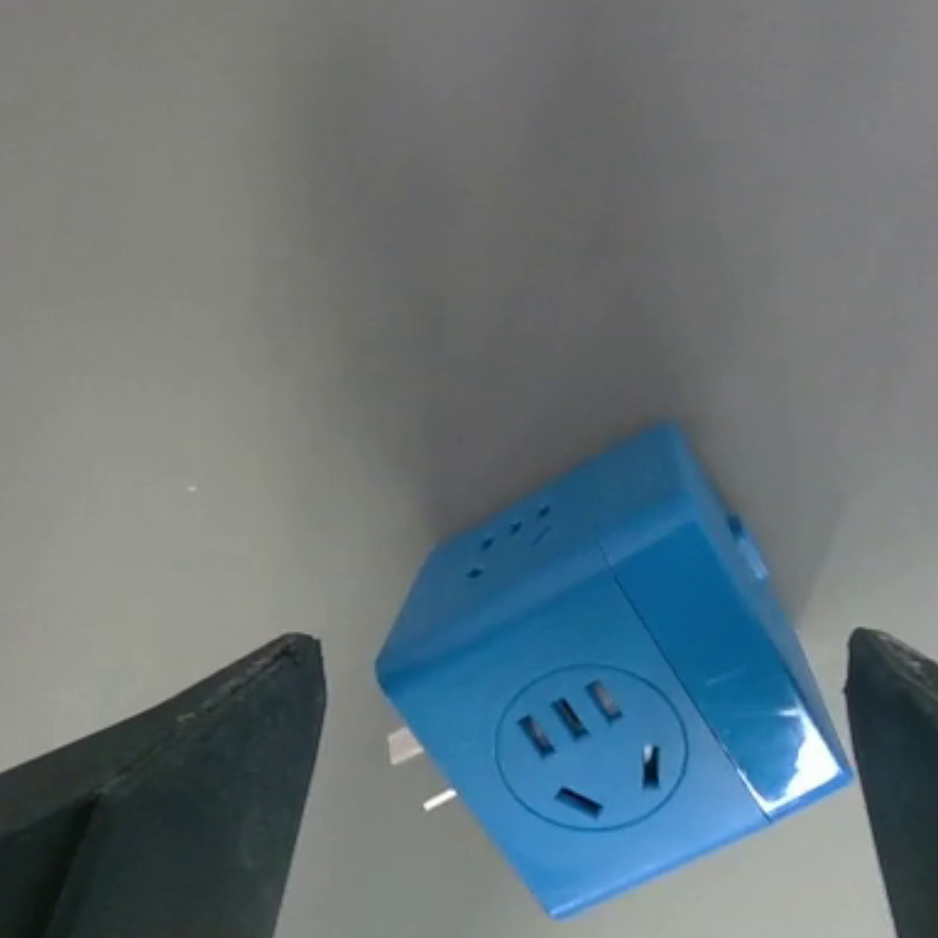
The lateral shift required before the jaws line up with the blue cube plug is 2 millimeters right.
